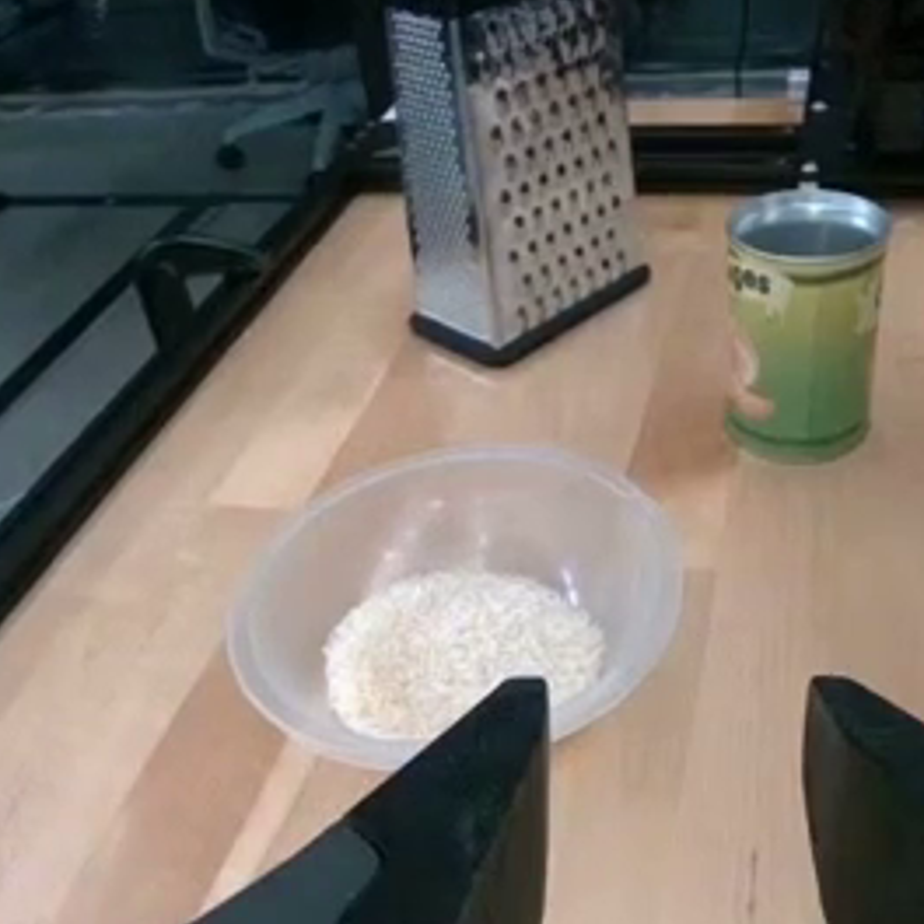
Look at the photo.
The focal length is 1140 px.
In camera coordinates, the green can at column 810, row 236 has a depth of 18.9 inches.
The metal grater at column 505, row 71 measures 4.8 inches across.
The real-world width of the green can at column 810, row 236 is close to 2.3 inches.
